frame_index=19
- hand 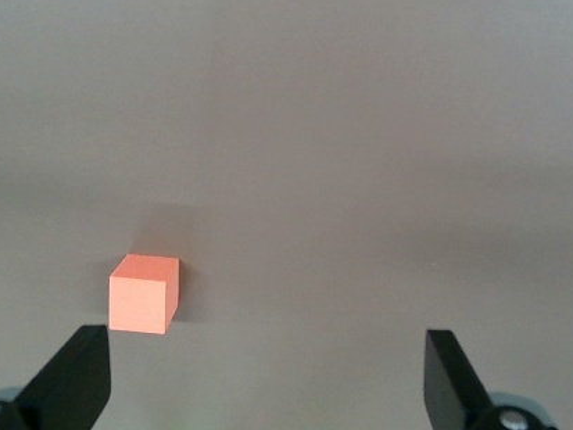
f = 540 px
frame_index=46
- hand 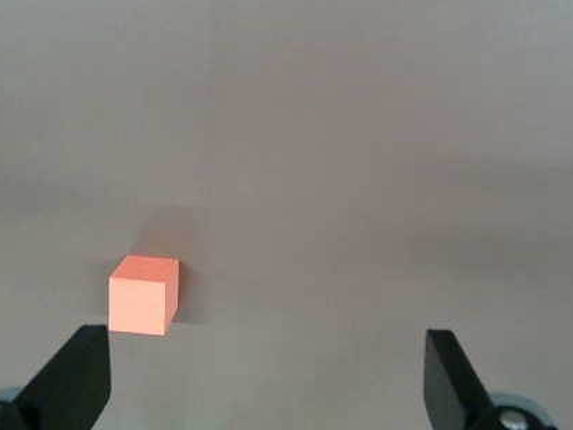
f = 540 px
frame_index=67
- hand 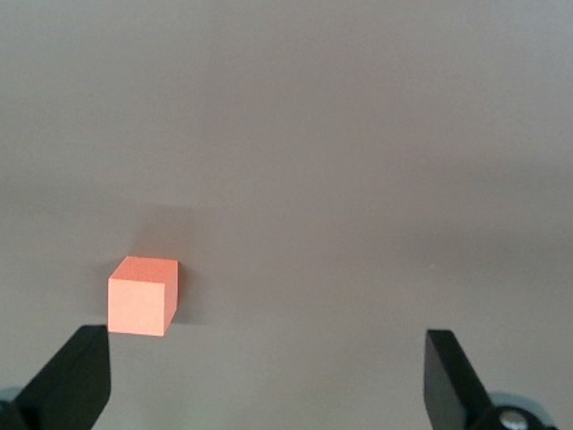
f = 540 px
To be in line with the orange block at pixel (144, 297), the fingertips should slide 15.7 cm to the left.
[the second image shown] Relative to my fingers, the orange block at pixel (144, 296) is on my left.
